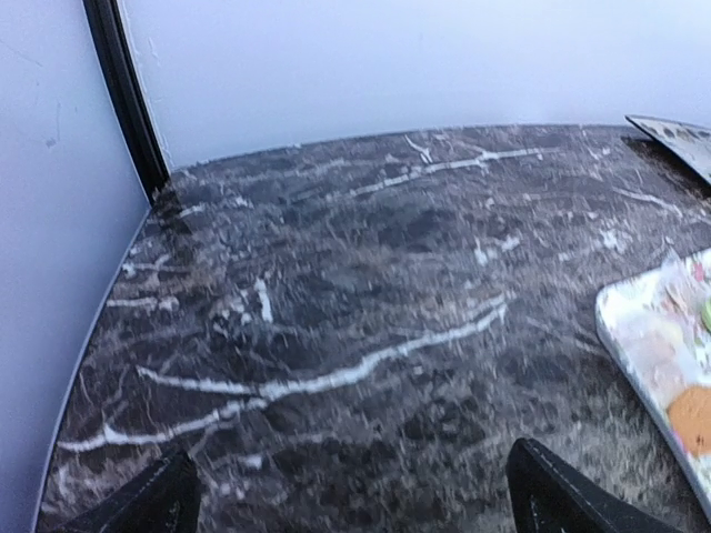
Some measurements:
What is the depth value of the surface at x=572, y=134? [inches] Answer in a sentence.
I'd say 16.0 in.
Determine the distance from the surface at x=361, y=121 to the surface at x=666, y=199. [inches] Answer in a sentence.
My estimate is 14.3 in.
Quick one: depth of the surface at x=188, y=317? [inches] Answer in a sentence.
It's roughly 9.2 in from the lens.
